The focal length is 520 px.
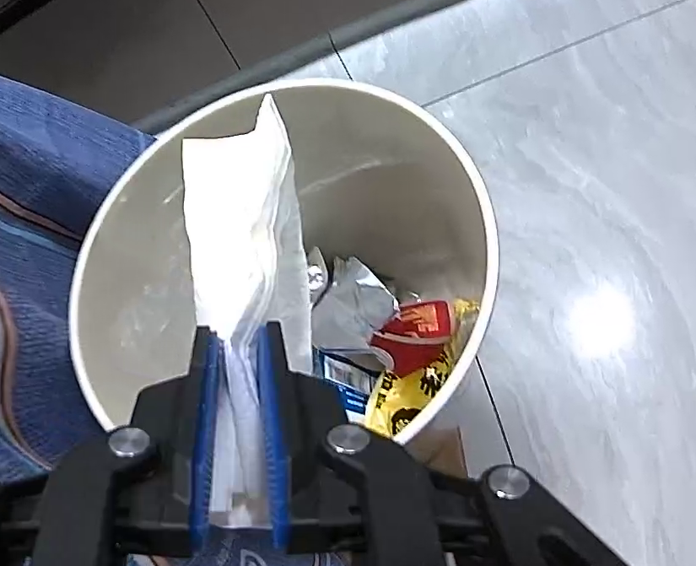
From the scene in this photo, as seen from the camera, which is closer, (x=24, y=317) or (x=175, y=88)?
(x=24, y=317)

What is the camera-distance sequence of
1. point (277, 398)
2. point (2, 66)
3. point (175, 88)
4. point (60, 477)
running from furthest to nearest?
1. point (175, 88)
2. point (2, 66)
3. point (277, 398)
4. point (60, 477)

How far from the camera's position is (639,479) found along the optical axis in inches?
20.88

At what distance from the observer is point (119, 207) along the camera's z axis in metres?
0.249

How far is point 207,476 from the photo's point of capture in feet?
0.259

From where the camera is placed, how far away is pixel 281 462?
81mm

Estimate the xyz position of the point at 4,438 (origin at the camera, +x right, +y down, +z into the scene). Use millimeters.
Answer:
(-129, 66, 164)

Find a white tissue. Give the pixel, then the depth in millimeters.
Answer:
(242, 223), 132 millimeters

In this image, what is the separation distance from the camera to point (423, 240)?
0.313 meters

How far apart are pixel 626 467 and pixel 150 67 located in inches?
37.28

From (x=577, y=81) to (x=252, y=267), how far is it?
0.811 m

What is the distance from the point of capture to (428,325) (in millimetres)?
287

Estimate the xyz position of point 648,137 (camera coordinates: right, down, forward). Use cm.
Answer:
(47.7, -19.8, 68.6)

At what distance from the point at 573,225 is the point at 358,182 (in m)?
0.485

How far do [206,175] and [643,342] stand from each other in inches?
24.58

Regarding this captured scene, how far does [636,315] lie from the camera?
0.607 metres

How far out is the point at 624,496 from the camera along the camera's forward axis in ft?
1.733

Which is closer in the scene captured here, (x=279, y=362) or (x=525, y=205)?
(x=279, y=362)
